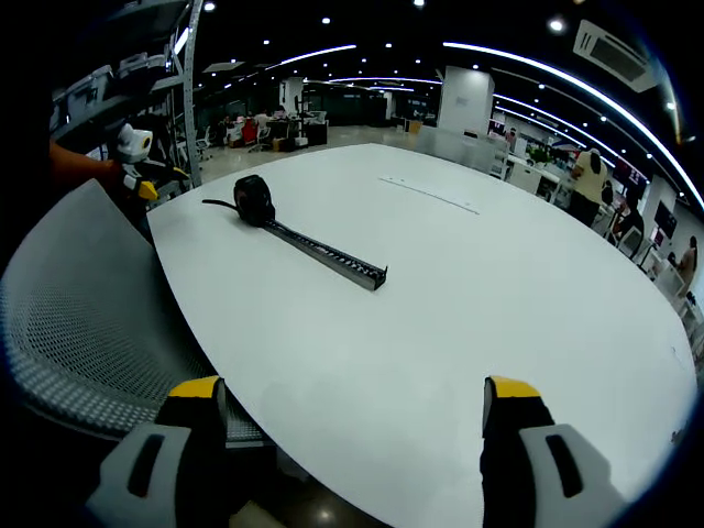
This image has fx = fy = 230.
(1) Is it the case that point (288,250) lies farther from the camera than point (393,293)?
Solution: Yes.
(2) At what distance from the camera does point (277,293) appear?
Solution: The camera is separated from point (277,293) by 27.3 centimeters.
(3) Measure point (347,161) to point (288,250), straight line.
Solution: From point (347,161) to point (288,250) it is 59.1 centimeters.
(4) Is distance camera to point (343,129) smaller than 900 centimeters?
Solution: Yes.
